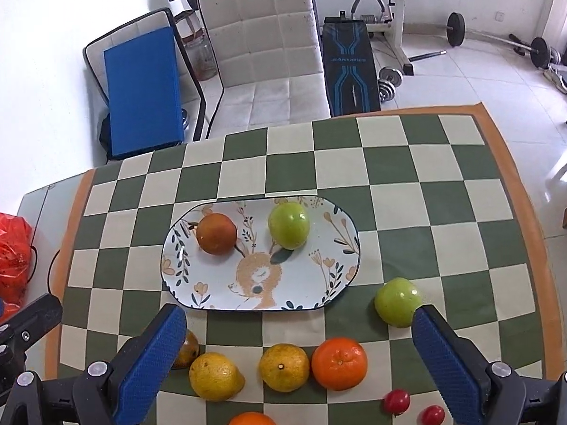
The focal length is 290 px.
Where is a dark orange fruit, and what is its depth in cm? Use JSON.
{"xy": [216, 234], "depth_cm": 36.0}
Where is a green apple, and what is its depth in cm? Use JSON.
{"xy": [289, 225], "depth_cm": 35.5}
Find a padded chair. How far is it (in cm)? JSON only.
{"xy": [267, 60], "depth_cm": 95.4}
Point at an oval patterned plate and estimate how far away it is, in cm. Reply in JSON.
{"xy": [224, 288], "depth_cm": 37.6}
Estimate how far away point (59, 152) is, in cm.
72.6
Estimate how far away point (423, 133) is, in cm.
45.5
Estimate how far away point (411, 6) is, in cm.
160.6
